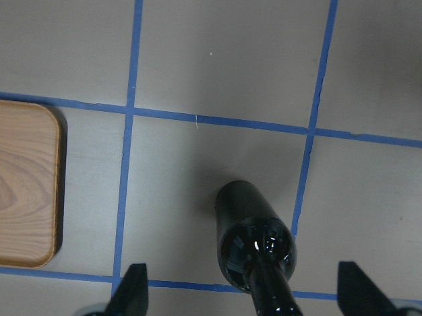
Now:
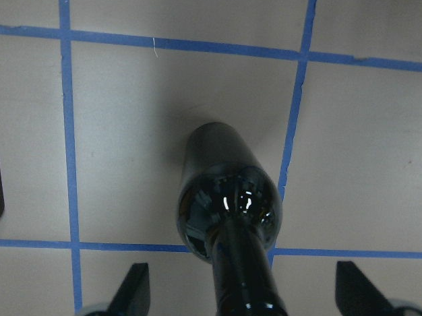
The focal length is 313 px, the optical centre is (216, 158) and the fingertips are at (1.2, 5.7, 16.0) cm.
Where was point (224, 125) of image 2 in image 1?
[248, 183]
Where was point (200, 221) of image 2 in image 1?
[238, 258]
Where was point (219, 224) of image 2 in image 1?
[253, 260]
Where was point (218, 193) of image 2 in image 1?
[250, 238]
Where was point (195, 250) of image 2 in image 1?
[231, 281]
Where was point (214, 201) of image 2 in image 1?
[247, 244]
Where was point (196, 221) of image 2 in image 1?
[235, 258]
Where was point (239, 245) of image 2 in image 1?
[269, 275]
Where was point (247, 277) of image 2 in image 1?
[276, 293]
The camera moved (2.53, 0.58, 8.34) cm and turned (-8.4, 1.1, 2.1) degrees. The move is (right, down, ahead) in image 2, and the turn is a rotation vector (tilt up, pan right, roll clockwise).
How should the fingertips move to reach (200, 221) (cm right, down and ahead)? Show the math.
In image 1: (238, 258)
Lens distortion: small
Without the rotation = (238, 258) rotated by (8.4, -1.1, -2.1) degrees = (234, 209)
Disparity in x = 234 - 200 = 34 px
Pixels from centre = 234 - 216 = 18 px
Depth = (focal length × move right - pixels from centre × move ahead) / disparity = (313 × 2.53 - 18 × 8.34) / 34 = (791.89 - 150.12) / 34 = 641.77 / 34 = 18.9 cm
Right of the camera = (x - centre x) × depth / focal length = (200 - 216) × 18.9 / 313 = -1.0 cm
Down from the camera = (y - centre y) × depth / focal length = (221 - 158) × 18.9 / 313 = 3.8 cm
From the fingertips = (right, down, depth) - fingertips = (-1.0, 3.8, 18.9) - (1.2, 5.7, 16.0) = (-2.2, -1.9, 2.9) cm
If I closed now, would that point be between the fingertips? no
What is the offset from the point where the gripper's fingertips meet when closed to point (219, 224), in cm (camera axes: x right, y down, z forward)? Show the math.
In image 1: (253, 260)
Lens distortion: small
Without the rotation = (253, 260) rotated by (8.4, -1.1, -2.1) degrees = (248, 210)
Disparity in x = 248 - 219 = 29 px
Pixels from centre = 248 - 216 = 32 px
Depth = (focal length × move right - pixels from centre × move ahead) / disparity = (313 × 2.53 - 32 × 8.34) / 29 = (791.89 - 266.88) / 29 = 525.01 / 29 = 18.1 cm
Right of the camera = (x - centre x) × depth / focal length = (219 - 216) × 18.1 / 313 = 0.2 cm
Down from the camera = (y - centre y) × depth / focal length = (224 - 158) × 18.1 / 313 = 3.8 cm
From the fingertips = (right, down, depth) - fingertips = (0.2, 3.8, 18.1) - (1.2, 5.7, 16.0) = (-1.0, -1.9, 2.1) cm
If I closed now, would that point be between the fingertips? no
